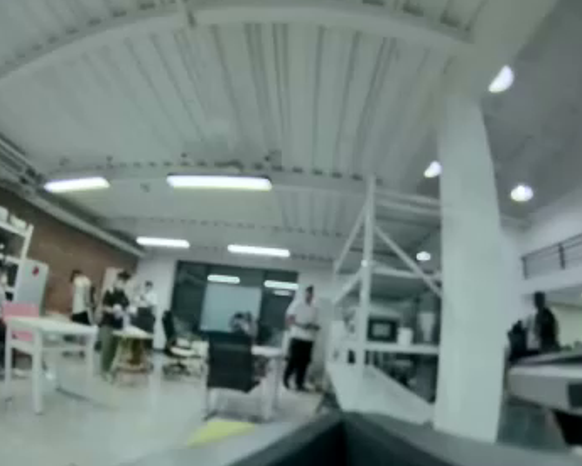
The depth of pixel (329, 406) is 216.9 centimeters.
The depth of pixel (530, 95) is 142.4 centimeters.
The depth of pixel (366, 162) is 270.1 centimeters.
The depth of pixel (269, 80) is 197.2 centimeters.
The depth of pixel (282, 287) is 546.3 centimeters.
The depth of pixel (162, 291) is 552.8 centimeters.
